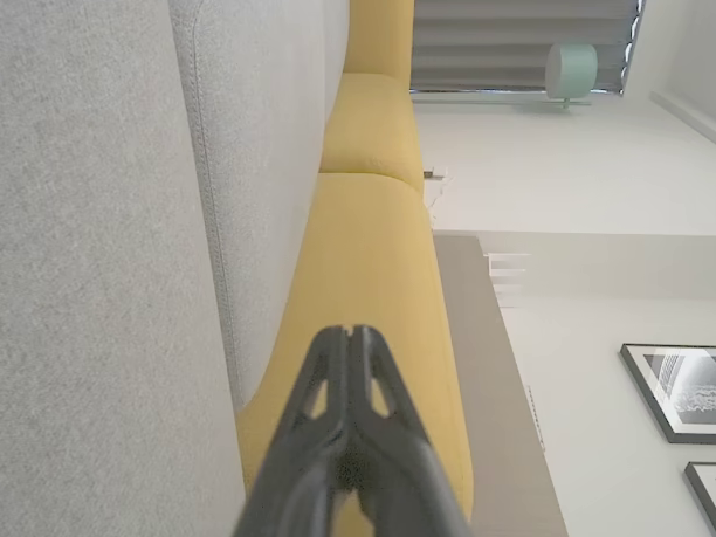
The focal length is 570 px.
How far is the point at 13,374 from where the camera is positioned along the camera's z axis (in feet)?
0.622

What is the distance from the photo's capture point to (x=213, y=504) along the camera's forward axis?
16.68 inches

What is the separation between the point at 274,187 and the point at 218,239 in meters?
0.167

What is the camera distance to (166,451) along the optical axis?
1.060 feet

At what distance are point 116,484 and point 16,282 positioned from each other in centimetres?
11.9

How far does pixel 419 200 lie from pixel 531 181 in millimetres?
1021

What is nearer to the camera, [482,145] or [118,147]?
[118,147]

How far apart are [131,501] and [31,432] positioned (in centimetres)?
9.8

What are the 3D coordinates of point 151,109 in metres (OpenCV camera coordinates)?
(-0.115, -0.088, 0.318)

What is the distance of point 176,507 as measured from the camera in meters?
0.338

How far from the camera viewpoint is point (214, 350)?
450 millimetres

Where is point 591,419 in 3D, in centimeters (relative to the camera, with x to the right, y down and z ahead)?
(68.0, 44.1, 166.0)

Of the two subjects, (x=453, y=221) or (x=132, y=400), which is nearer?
(x=132, y=400)

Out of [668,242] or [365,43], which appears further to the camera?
[365,43]

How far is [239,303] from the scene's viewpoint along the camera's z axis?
0.695 metres

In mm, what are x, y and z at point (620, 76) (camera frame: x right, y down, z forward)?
(1683, -1231, 3739)

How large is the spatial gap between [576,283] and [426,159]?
3.005 ft

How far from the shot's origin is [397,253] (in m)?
1.315

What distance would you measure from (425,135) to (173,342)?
2.796 meters

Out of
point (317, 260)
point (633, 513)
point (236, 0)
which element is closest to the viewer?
point (236, 0)

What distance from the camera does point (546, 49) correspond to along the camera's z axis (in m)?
3.672

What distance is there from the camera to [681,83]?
139.85 inches

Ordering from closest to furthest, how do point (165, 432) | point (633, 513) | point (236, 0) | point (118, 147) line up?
point (118, 147), point (165, 432), point (236, 0), point (633, 513)
